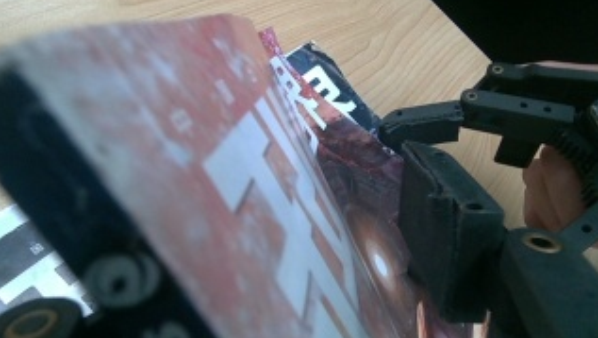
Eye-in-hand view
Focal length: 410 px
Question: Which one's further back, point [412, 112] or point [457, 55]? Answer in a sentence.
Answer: Point [457, 55] sits farther back.

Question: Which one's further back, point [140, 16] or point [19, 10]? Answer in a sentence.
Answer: Point [140, 16] sits farther back.

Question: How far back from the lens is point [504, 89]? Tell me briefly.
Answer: Roughly 19.8 cm.

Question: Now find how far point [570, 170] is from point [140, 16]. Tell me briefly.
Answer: approx 22.8 cm

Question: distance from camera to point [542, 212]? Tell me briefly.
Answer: Somewhere near 20.8 cm.

